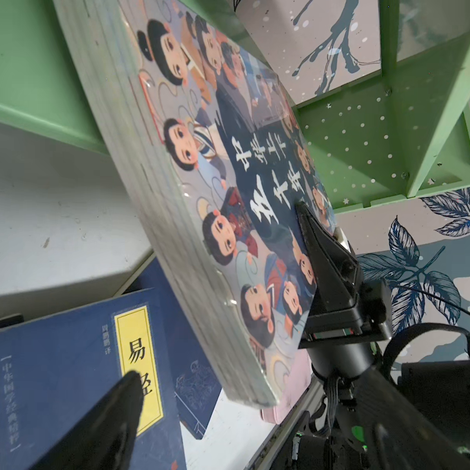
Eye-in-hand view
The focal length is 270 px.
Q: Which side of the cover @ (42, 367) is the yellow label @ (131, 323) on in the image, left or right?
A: Right.
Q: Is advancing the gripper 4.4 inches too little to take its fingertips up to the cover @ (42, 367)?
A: No.
